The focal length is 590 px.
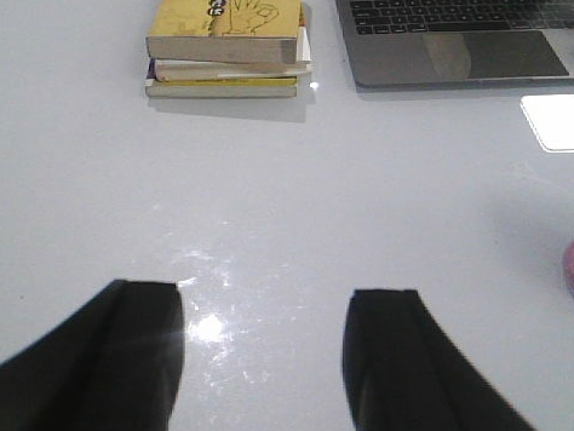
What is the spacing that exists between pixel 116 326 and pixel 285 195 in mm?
413

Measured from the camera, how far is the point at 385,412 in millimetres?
82

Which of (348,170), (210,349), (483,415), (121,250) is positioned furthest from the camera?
(348,170)

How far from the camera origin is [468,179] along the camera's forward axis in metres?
0.531

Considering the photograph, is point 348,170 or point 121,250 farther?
point 348,170

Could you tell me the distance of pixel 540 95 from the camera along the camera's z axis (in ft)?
2.010

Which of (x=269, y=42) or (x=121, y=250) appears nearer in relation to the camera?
(x=121, y=250)

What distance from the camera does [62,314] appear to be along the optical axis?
430 millimetres

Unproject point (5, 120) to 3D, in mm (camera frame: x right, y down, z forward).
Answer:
(-272, -92, 567)

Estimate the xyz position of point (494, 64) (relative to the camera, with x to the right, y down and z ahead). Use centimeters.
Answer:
(21.8, -15.9, 62.9)

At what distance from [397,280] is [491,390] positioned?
1.235 feet

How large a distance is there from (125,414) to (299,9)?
552 millimetres

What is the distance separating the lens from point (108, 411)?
8.3 cm

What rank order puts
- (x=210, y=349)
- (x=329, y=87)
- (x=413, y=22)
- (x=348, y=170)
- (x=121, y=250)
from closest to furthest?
(x=210, y=349)
(x=121, y=250)
(x=348, y=170)
(x=329, y=87)
(x=413, y=22)

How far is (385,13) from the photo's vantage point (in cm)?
69.1

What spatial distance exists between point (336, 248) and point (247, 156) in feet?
0.425

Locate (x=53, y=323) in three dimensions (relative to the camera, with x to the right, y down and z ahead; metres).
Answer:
(-0.166, 0.077, 0.424)

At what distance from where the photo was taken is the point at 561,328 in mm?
436

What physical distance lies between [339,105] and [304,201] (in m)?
0.137

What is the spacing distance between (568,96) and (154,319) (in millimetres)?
611

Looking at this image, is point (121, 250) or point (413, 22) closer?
point (121, 250)

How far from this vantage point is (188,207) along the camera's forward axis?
1.638 feet

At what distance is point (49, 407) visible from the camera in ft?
0.246
